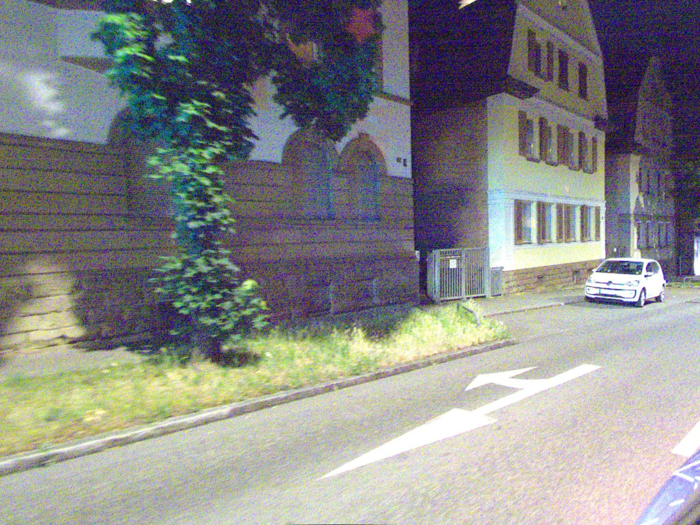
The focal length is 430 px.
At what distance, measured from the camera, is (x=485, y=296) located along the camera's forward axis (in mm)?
14080

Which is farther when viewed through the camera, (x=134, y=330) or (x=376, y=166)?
(x=376, y=166)

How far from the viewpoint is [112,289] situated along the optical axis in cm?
679

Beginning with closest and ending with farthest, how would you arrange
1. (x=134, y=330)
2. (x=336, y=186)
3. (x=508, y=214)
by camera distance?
(x=134, y=330) < (x=336, y=186) < (x=508, y=214)

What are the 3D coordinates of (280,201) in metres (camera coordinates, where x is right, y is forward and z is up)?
(-1.44, 8.87, 1.22)

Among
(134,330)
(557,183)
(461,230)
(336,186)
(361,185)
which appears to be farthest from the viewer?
(557,183)

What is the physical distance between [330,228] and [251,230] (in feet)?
6.59

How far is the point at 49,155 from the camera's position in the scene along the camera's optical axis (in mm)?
6226

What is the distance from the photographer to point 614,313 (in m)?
11.6

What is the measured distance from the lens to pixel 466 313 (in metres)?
9.08

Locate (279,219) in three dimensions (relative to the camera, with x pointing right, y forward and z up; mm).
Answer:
(-1447, 8879, 846)

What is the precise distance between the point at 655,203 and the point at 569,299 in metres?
16.9

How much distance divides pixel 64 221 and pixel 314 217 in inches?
183

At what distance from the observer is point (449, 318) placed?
8899 millimetres

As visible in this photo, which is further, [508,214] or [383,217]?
[508,214]

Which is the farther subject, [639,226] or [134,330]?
[639,226]

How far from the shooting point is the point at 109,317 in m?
6.77

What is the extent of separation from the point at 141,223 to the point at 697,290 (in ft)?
73.4

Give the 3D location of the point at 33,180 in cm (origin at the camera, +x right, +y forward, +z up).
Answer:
(-454, 611, 113)

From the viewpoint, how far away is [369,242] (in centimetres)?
1057

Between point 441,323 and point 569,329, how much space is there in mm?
2986

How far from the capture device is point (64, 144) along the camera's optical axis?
20.8ft

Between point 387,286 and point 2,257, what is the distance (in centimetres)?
770
